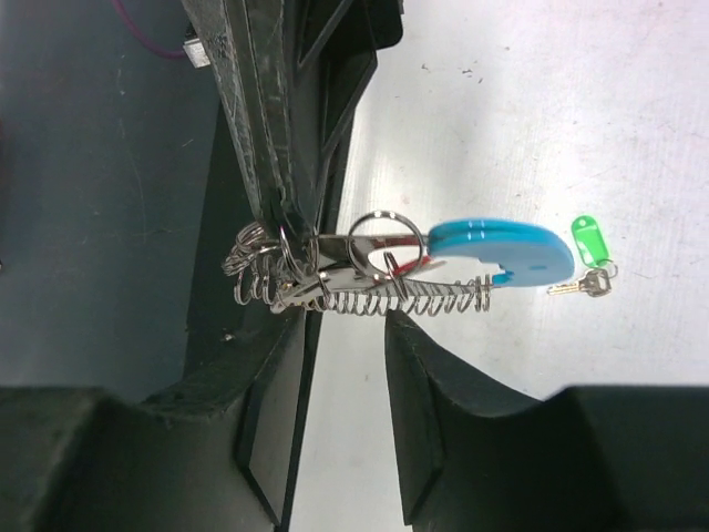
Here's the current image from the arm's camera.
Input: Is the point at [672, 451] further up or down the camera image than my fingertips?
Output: Down
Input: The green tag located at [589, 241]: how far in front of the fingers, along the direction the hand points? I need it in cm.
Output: Roughly 19.1 centimetres
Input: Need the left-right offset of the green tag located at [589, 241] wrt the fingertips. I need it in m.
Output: Right 0.221 metres
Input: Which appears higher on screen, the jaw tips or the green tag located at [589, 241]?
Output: The green tag located at [589, 241]
